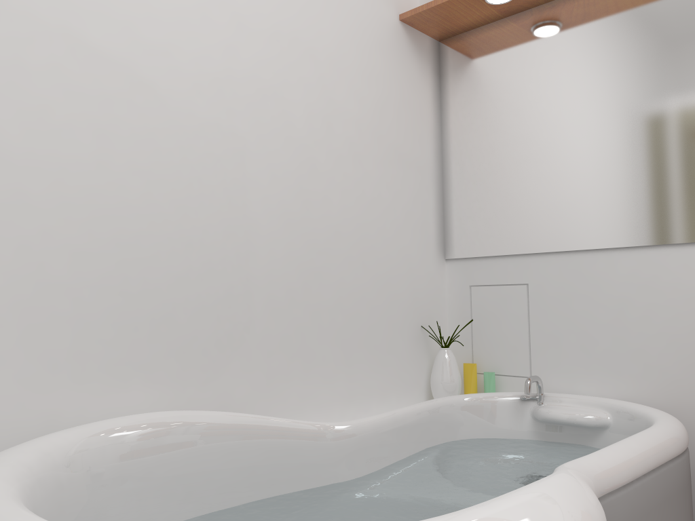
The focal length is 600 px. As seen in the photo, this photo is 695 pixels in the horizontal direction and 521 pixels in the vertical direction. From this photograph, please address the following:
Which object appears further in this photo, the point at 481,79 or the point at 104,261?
the point at 481,79

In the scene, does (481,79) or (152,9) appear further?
(481,79)

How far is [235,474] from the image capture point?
4.52ft

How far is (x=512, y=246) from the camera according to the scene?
219 centimetres

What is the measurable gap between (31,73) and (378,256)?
118 cm

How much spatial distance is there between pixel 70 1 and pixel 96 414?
3.01 ft

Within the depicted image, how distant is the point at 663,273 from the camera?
1.85 meters

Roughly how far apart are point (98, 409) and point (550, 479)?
97cm

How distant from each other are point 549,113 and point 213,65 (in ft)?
3.86

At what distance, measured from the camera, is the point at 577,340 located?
2.02m

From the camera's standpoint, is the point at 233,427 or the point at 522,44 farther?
the point at 522,44

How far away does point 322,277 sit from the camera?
1870mm

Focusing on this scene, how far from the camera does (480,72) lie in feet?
7.55

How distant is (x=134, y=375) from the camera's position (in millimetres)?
1399

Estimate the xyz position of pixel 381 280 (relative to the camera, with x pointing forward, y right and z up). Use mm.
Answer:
(2082, 116, -69)

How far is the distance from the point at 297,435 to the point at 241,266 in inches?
18.8

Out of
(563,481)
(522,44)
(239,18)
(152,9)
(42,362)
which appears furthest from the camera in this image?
(522,44)

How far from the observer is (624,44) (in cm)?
195

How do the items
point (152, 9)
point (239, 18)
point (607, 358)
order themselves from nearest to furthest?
1. point (152, 9)
2. point (239, 18)
3. point (607, 358)

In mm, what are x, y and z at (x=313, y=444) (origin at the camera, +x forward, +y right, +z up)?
(1482, -83, -452)

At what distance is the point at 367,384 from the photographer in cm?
200

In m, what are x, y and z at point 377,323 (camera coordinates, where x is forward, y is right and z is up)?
(2.05, 0.10, -0.22)

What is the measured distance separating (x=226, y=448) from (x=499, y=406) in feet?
3.25
